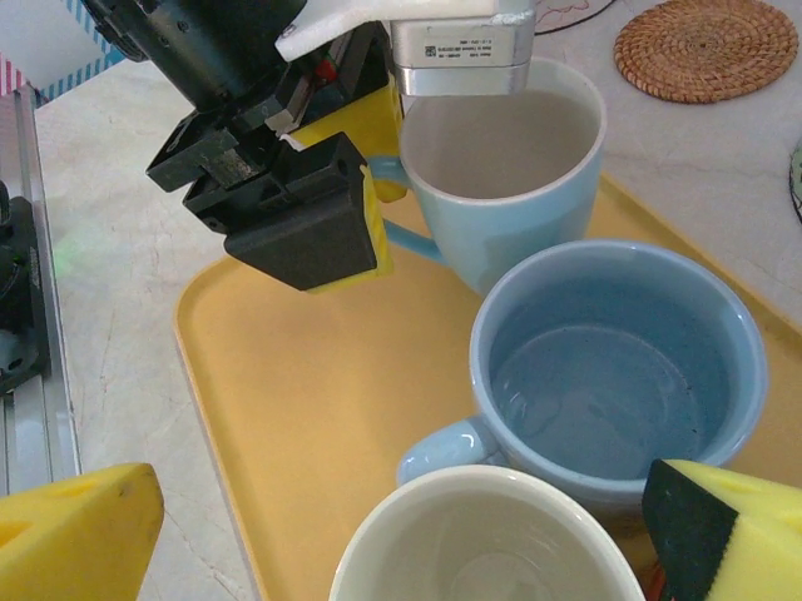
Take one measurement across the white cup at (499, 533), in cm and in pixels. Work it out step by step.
True span ≈ 6.6 cm
Endpoints: (356, 533), (605, 533)
Span in the image = 605 − 356 = 249 px
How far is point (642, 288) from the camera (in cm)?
19.3
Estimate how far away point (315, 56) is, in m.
0.161
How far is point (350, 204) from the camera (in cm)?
16.4
